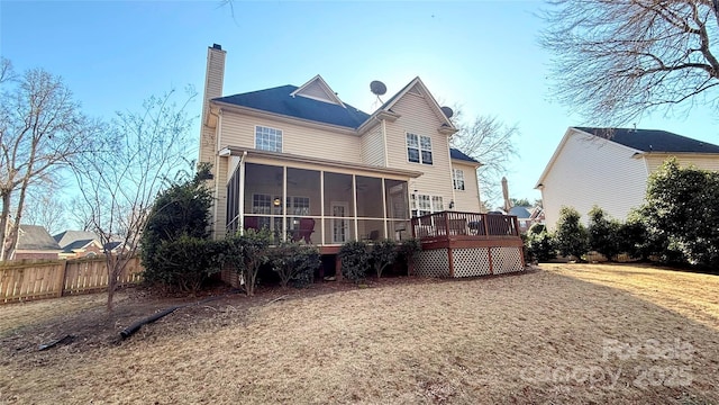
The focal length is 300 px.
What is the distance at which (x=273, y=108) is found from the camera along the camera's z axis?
40.7 feet

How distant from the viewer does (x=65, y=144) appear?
14445mm

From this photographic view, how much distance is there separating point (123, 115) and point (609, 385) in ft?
33.2

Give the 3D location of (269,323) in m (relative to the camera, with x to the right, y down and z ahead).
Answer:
(-1.48, 1.97, 4.93)

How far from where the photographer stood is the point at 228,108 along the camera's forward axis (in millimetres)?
11219

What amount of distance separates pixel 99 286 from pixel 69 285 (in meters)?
0.69

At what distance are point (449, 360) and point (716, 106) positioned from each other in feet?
42.9

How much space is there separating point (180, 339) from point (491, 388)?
4.13 meters

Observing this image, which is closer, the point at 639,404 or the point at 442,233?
the point at 639,404

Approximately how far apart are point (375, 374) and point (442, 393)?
2.30 ft

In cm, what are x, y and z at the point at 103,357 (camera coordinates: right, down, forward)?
(-323, 195, 383)

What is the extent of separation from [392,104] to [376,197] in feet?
13.4

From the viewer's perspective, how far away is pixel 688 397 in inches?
125

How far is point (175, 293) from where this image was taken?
25.2 feet

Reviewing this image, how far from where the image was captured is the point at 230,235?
24.3 feet

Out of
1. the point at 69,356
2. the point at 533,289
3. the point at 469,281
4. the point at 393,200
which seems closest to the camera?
the point at 69,356

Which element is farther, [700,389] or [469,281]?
[469,281]

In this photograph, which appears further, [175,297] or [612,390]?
[175,297]

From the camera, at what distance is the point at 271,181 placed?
38.3ft

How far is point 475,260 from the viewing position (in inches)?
384

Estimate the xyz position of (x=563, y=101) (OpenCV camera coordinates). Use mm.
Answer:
(6943, -3424, 10297)

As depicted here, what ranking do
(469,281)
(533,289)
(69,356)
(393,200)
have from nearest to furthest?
(69,356) → (533,289) → (469,281) → (393,200)

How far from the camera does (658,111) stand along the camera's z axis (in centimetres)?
1026
